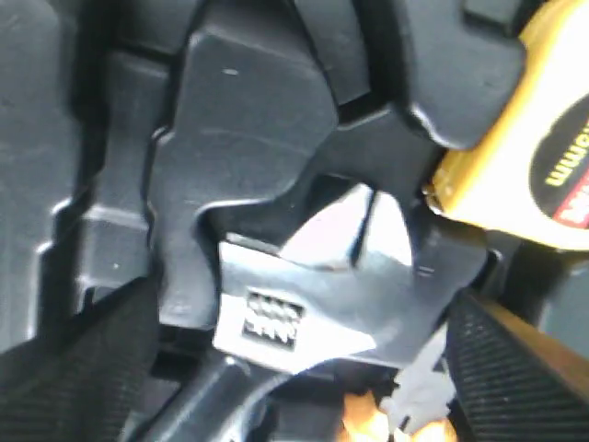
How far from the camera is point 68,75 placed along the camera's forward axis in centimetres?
9.3

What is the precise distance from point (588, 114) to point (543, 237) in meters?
0.032

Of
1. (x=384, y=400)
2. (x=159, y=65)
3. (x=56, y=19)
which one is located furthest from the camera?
(x=384, y=400)

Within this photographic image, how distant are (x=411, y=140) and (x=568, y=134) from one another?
3.4 cm

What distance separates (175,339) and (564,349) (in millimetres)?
114

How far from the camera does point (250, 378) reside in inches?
5.32

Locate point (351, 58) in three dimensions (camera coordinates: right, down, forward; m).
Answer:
(0.014, -0.035, 0.111)

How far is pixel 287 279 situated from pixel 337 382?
0.204 feet

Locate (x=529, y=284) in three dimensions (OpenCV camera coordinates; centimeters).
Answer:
(7.1, 2.5, 13.8)

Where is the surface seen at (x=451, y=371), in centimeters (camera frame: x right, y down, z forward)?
(4.1, 4.4, 11.8)

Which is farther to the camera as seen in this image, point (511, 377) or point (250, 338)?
point (250, 338)

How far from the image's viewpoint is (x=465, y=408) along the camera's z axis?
11.0 cm

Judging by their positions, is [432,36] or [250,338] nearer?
[432,36]

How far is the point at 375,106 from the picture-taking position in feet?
0.368

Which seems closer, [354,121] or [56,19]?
[56,19]

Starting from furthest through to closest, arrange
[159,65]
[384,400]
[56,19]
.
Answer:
[384,400] → [159,65] → [56,19]

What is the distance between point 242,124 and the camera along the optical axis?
106mm

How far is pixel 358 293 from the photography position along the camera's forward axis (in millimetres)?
127

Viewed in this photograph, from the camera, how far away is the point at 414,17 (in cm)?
9.4

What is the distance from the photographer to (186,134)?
0.348 feet

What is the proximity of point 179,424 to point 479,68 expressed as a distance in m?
0.130

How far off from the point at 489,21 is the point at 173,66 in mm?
71

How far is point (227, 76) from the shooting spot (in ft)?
0.329
